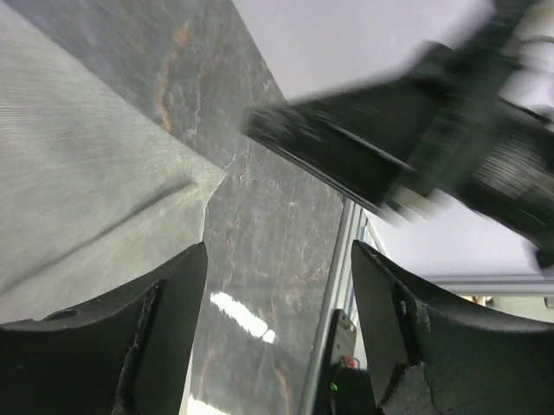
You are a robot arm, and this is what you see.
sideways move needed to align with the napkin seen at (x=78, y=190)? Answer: 11.6 cm left
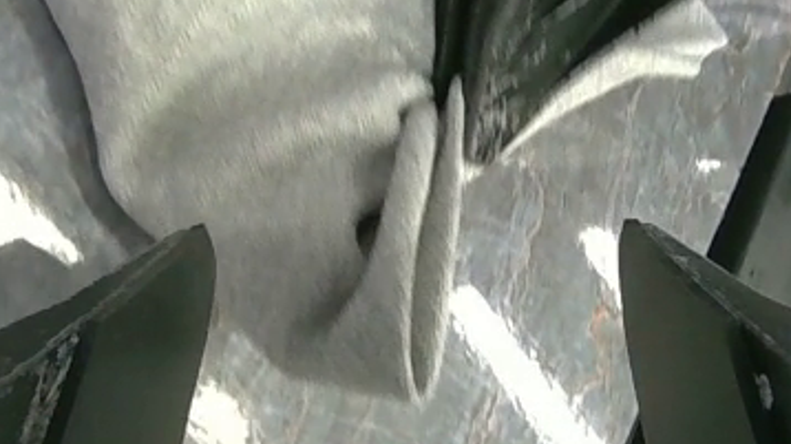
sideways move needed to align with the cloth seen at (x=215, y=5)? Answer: 4.0 cm left
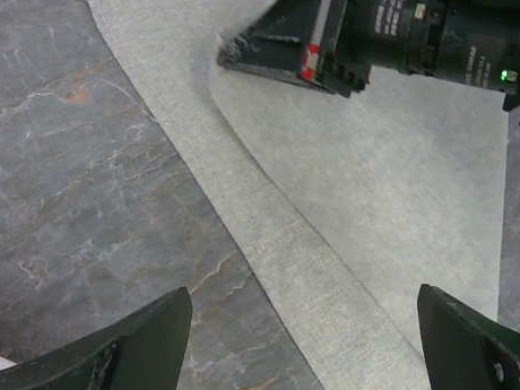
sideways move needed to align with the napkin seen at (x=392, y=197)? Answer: 7.6 cm right
